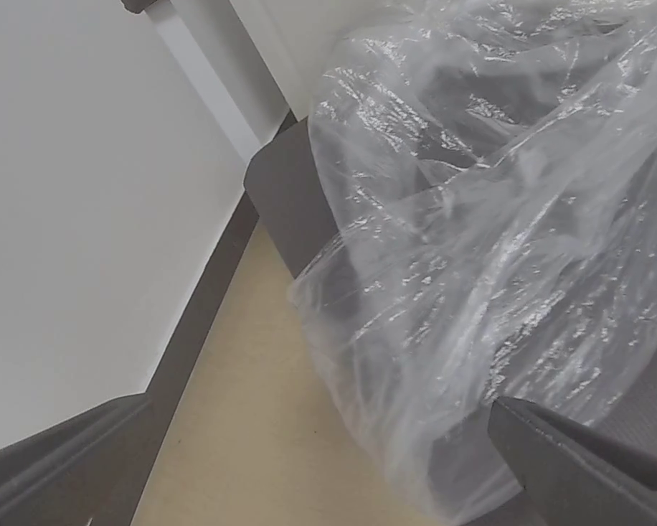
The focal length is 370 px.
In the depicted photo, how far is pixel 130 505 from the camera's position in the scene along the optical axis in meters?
0.612

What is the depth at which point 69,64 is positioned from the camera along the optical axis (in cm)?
55.7

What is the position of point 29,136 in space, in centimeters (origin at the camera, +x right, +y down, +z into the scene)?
(-51.2, -20.3, 49.9)

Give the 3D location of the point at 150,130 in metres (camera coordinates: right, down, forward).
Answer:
(-0.396, -0.286, 0.738)

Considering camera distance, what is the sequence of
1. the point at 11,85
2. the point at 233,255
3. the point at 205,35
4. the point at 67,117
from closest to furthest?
the point at 11,85, the point at 67,117, the point at 205,35, the point at 233,255

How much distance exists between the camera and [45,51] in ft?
1.672

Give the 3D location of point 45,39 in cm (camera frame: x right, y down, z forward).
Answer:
(-53.1, -40.4, 50.6)

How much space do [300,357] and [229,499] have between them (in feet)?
0.946

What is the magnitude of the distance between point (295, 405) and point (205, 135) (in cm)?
67.7

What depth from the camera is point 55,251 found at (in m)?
0.549

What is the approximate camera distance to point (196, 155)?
2.831ft

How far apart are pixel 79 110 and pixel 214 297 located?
51.5 centimetres

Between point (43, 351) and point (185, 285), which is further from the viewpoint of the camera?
point (185, 285)

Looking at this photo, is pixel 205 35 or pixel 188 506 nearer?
pixel 188 506

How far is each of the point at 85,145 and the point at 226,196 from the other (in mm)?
400

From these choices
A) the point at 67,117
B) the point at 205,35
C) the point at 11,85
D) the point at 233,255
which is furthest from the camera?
the point at 233,255

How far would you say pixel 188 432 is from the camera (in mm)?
702

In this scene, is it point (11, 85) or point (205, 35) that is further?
point (205, 35)

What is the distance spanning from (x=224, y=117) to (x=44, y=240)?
44.4cm

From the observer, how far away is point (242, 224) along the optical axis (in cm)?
99.8

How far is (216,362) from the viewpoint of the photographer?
79.3cm

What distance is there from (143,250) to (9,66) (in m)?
0.434

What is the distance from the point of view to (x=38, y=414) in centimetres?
49.7
